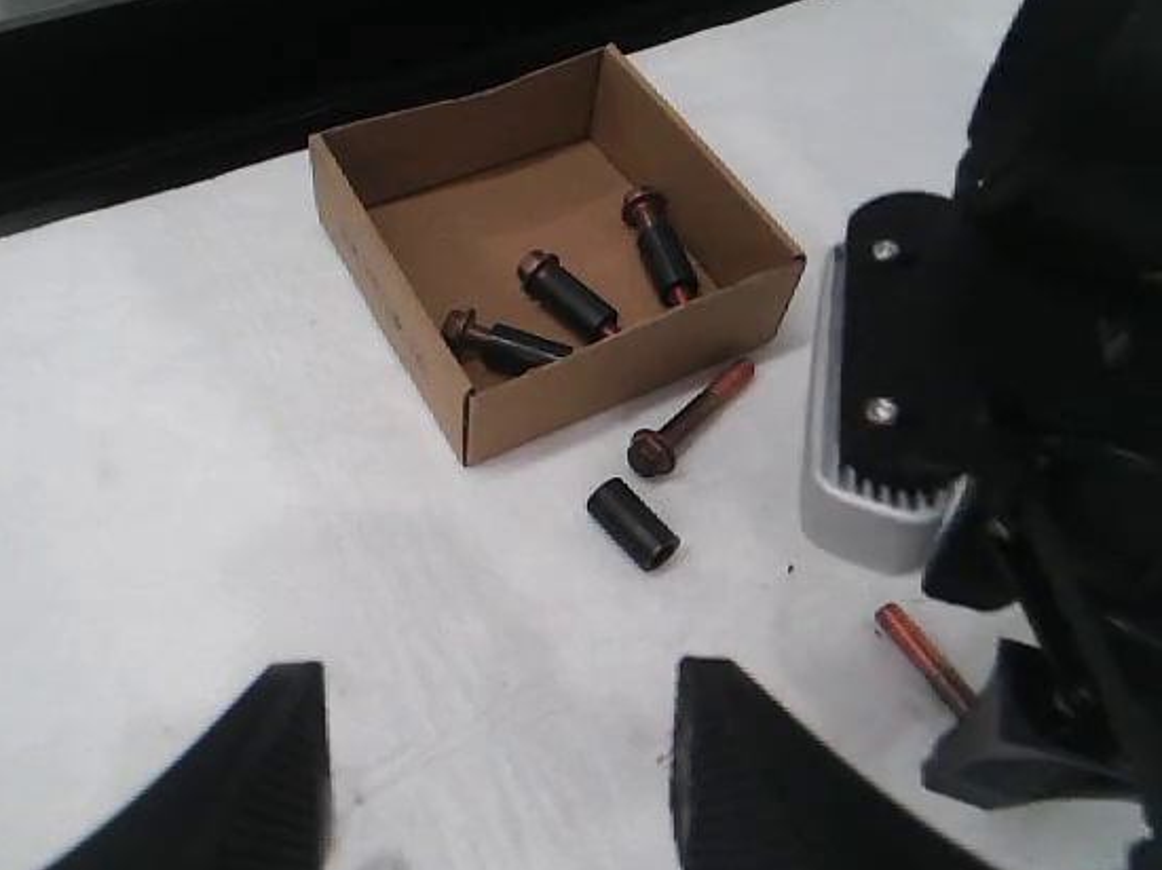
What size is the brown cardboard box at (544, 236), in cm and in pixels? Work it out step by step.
True size ≈ 15.6 cm
Opposite edges: (372, 309), (721, 163)
Apparent size = √((721 − 372)² + (309 − 163)²) = 378 px
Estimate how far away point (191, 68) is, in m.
0.52
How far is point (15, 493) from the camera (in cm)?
39.5
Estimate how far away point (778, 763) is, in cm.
9.0
